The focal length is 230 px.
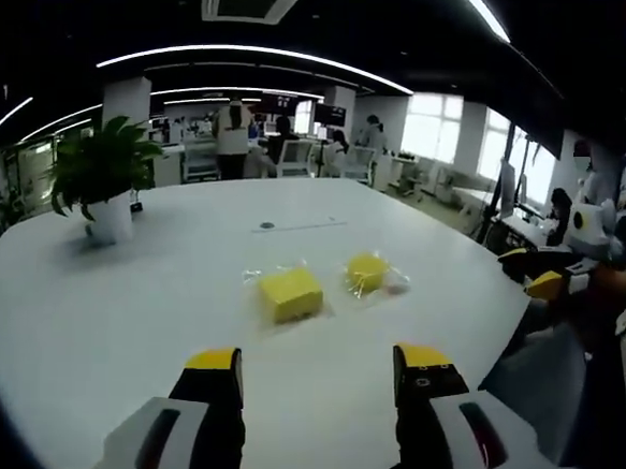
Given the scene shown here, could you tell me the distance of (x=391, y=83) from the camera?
4.38 m

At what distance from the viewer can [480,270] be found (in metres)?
0.53

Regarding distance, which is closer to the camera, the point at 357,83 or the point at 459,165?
the point at 459,165

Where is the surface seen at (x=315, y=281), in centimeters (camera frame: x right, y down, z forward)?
(0.3, 7.8, 36.9)

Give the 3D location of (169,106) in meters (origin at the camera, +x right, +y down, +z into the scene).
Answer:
(-4.113, -3.689, 4.769)

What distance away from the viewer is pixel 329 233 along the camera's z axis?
0.64 meters

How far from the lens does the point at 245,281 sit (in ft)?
1.34

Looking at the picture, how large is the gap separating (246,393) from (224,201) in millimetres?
712

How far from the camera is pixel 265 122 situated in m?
3.32

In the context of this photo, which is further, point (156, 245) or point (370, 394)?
point (156, 245)

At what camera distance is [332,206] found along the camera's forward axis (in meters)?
0.86

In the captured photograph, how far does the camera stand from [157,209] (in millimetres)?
681

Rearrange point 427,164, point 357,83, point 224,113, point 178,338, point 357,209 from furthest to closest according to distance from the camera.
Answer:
point 357,83 → point 427,164 → point 224,113 → point 357,209 → point 178,338

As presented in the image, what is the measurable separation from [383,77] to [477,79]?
2237 mm

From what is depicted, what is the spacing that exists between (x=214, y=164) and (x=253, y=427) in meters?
3.14

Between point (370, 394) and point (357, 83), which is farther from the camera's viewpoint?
point (357, 83)

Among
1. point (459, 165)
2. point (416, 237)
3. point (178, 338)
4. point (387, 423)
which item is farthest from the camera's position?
point (459, 165)

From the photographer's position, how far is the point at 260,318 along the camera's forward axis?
33.3 cm

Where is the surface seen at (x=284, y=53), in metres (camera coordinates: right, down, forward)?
(-0.569, -3.439, 3.263)

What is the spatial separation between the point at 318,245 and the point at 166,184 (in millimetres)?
2872

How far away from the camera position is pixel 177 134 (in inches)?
167.36

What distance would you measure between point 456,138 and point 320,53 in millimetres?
3480

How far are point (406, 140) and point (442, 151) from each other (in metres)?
1.15
